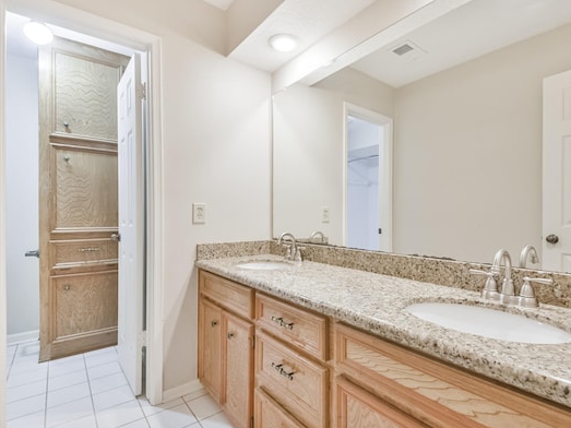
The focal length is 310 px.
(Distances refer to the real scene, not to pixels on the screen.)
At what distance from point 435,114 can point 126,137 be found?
1799 mm

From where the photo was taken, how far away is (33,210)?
2.64 meters

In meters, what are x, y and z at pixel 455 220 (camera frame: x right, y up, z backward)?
(0.68, -0.02, -1.21)

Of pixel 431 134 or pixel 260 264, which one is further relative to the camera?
pixel 260 264

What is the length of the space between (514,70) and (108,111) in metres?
2.68

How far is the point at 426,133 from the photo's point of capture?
51.3 inches

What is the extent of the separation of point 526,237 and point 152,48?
76.7 inches

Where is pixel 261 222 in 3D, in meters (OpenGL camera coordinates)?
(-0.16, -0.06, -2.12)

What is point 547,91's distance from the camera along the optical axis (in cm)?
97

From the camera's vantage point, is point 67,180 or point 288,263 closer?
point 288,263

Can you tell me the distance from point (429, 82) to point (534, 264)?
81 cm

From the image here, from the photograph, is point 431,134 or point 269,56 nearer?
point 431,134

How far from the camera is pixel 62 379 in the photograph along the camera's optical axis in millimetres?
2040

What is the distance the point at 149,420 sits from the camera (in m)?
1.61

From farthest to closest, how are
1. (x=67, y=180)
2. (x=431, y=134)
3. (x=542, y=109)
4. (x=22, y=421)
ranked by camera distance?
(x=67, y=180)
(x=22, y=421)
(x=431, y=134)
(x=542, y=109)

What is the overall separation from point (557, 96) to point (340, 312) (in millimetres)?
965

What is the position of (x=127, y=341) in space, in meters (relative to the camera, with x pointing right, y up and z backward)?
(-0.99, -0.80, -2.00)

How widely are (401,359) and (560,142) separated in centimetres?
85

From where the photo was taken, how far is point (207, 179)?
6.25 ft

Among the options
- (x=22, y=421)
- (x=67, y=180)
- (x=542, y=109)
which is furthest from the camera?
(x=67, y=180)

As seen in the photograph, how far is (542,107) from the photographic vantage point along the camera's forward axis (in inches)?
38.8

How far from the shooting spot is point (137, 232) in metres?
1.79

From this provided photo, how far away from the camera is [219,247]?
193 cm
